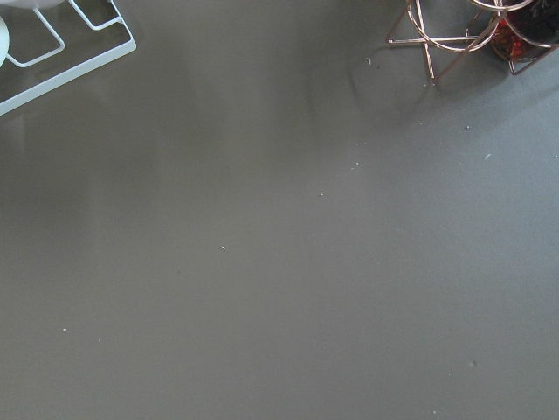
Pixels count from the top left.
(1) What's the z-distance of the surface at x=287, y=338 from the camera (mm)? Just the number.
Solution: 356
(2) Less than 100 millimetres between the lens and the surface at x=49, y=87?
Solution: No
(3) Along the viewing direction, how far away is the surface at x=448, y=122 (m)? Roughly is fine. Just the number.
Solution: 0.40
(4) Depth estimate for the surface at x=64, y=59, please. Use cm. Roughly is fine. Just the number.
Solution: 37
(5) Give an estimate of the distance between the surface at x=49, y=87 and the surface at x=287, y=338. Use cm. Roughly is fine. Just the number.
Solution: 31
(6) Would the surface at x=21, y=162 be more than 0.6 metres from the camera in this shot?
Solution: No
